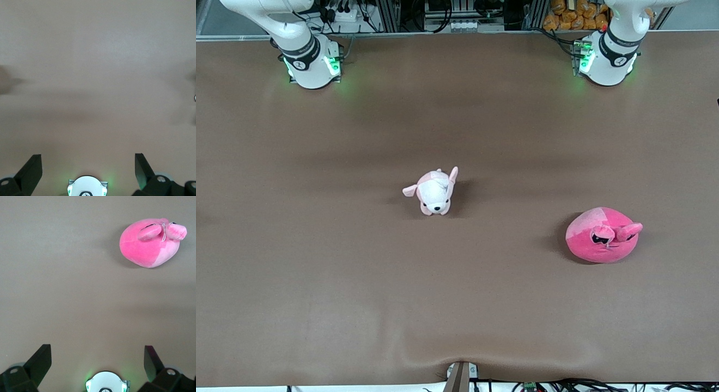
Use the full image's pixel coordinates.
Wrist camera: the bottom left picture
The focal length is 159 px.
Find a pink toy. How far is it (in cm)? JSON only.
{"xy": [149, 245], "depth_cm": 44.0}
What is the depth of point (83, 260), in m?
0.59
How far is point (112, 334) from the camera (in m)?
0.66
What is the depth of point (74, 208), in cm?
55.2
